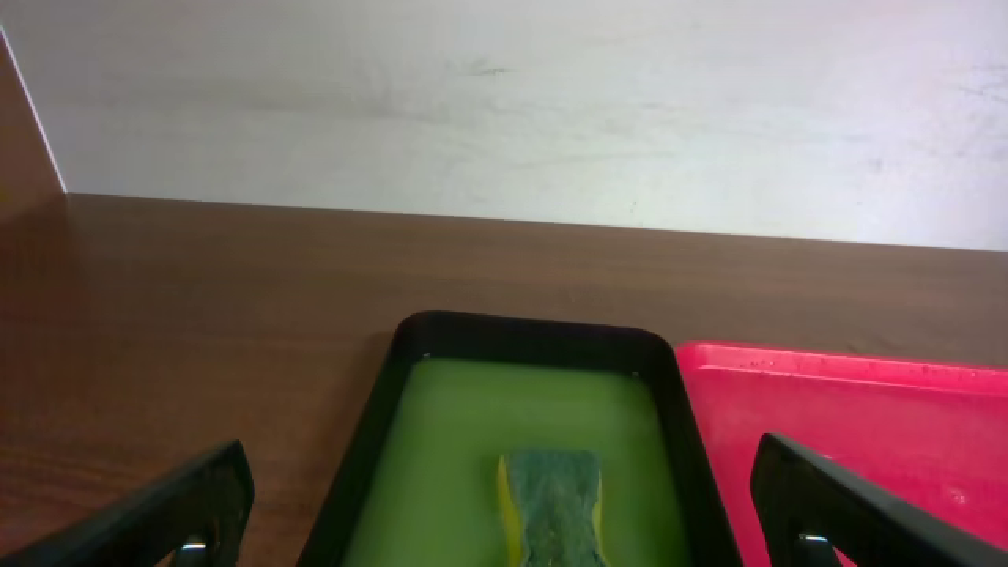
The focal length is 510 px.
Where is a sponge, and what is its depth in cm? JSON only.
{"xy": [547, 479], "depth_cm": 26.0}
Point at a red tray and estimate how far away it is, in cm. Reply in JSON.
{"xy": [904, 418], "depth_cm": 35.4}
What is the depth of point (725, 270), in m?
0.542
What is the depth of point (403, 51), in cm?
53.6
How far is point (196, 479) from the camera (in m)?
0.079
